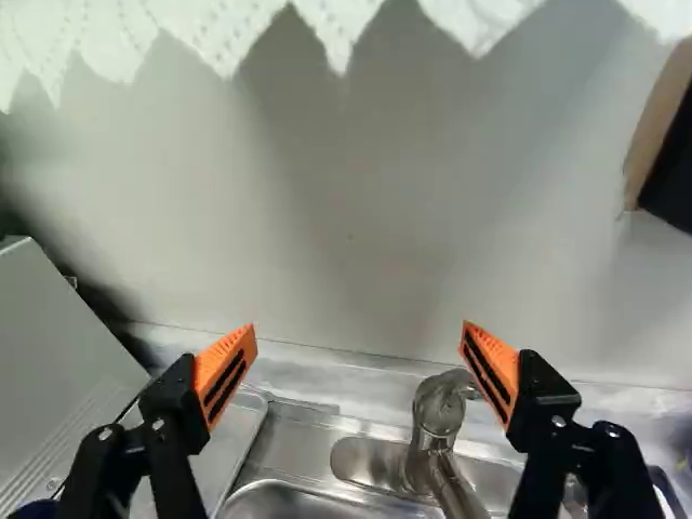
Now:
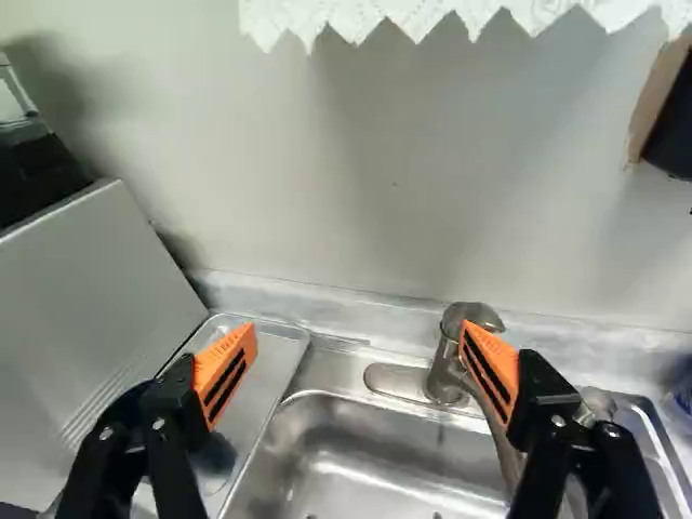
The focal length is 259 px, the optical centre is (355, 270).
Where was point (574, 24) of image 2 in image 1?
[548, 49]
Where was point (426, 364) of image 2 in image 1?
[406, 438]
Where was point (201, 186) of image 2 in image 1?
[135, 236]
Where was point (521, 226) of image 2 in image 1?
[502, 280]
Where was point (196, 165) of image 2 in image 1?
[126, 214]
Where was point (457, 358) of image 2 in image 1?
[437, 451]
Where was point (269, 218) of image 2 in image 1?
[215, 271]
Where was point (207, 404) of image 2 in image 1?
on the gripper
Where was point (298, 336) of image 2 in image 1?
[255, 405]
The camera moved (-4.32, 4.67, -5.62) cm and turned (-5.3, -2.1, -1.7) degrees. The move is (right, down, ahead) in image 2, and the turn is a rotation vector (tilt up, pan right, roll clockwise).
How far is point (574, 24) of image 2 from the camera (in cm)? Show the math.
Same point in image 1: (548, 49)
Lens distortion: too large to triangulate
Depth by eye ≈ 20.8 cm
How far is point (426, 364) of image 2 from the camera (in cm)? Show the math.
Same point in image 1: (406, 438)
Lens distortion: small
With the camera's turn undone = (406, 438) rotated by (5.3, 2.1, 1.7) degrees = (408, 408)
Parallax in y = 408 - 364 = 44 px
Pixels from centre = 408 - 270 = 138 px
Depth = (focal length · move down - pixels from centre · move ahead) / parallax = (259 · 4.67 - 138 · (-5.62)) / 44 = (1209.53 - (-775.56)) / 44 = 1985.09 / 44 = 45.1 cm
